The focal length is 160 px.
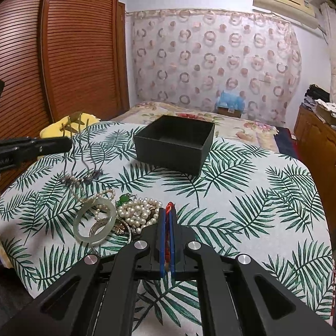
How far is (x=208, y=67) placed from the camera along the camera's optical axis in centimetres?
171.3

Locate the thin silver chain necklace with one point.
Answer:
(83, 178)

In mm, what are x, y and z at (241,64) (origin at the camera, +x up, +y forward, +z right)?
(1304, 1531, 921)

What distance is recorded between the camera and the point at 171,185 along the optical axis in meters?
0.26

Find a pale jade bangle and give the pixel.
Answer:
(95, 224)

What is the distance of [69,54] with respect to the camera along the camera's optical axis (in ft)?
2.25

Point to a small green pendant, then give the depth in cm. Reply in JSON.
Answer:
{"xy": [123, 199], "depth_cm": 22.5}

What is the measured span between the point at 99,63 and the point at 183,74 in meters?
1.23

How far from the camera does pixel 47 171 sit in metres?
0.30

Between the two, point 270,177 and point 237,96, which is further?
point 237,96

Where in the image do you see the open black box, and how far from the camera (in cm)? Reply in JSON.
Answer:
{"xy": [176, 145], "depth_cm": 25.7}

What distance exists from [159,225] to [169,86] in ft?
7.46

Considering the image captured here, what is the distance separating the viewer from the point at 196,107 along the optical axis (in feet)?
6.86

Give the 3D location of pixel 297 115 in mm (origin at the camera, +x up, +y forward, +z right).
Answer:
(734, 1522, 1743)

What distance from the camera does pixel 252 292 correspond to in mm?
42

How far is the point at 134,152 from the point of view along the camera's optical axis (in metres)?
0.35

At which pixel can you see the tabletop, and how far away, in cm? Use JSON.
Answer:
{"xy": [258, 196], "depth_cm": 23.4}

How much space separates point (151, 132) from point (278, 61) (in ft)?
6.82

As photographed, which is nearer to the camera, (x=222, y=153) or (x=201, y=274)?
(x=201, y=274)

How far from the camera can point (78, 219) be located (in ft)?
0.66

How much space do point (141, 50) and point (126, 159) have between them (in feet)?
7.39

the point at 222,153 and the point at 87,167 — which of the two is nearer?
the point at 87,167
